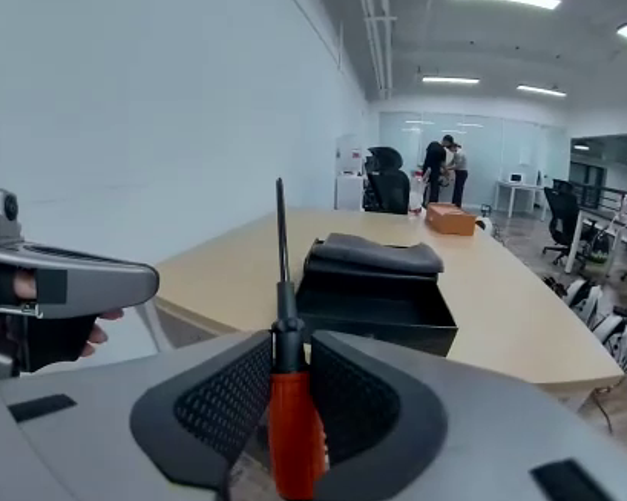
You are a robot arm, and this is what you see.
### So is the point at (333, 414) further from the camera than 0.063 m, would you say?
yep

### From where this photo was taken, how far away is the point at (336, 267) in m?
It's roughly 0.442 m from the lens.

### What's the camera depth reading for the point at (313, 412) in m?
Maybe 0.108 m.

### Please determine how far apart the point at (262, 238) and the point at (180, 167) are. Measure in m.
They're about 0.370 m apart.

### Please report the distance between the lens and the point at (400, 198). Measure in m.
The depth is 1.629 m.

